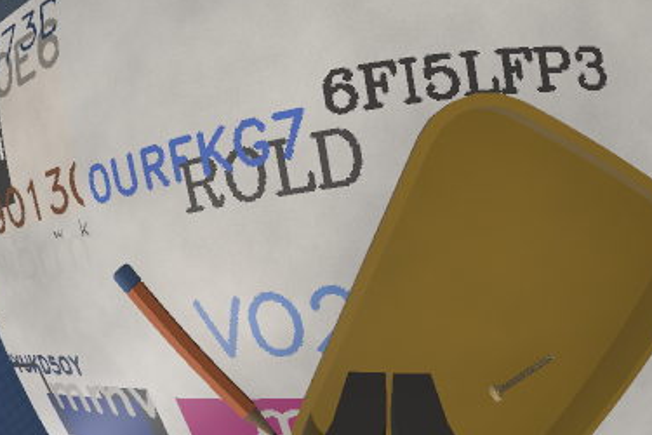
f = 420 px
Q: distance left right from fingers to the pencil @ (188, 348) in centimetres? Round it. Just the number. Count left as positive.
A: 8
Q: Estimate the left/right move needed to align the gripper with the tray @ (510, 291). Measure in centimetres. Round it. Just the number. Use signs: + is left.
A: -4
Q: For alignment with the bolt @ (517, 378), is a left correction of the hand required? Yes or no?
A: No
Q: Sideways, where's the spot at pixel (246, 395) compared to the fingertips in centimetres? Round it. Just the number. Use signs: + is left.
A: 6
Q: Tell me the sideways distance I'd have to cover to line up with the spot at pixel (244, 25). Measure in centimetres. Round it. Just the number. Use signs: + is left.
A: 5
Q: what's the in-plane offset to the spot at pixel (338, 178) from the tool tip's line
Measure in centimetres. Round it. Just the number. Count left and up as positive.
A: (2, 4)
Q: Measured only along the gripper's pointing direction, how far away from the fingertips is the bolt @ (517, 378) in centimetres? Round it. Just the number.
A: 4
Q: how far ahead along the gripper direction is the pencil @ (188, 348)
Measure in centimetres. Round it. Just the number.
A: 5
